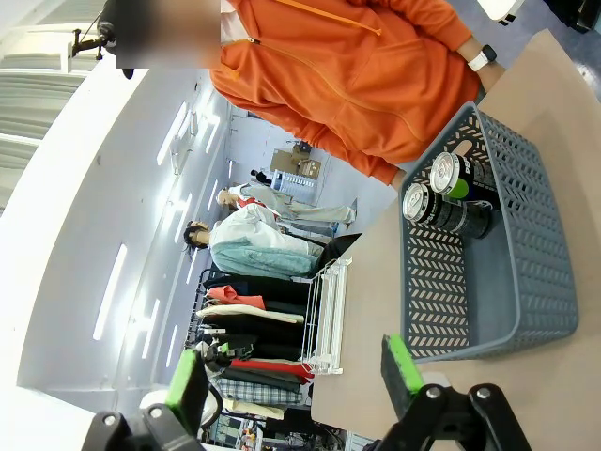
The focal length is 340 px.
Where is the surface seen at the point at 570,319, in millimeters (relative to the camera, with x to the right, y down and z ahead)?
(300, 98, 284)

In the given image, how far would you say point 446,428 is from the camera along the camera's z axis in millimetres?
83

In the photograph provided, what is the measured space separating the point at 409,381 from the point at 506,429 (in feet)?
0.12

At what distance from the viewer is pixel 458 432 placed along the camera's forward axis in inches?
3.21

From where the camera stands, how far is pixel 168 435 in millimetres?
77

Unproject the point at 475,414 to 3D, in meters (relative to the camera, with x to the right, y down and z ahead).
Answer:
(0.051, 0.053, 0.080)

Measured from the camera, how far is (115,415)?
0.08 m

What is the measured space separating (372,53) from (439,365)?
58.4 centimetres

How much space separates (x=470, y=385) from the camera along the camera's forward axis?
1.394ft

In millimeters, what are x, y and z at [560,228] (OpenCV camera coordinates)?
(323, -4, 337)

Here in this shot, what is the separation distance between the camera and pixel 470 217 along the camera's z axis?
0.47m

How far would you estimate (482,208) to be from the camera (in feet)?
1.57

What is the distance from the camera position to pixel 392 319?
0.73 m

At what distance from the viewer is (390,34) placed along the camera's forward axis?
22.49 inches
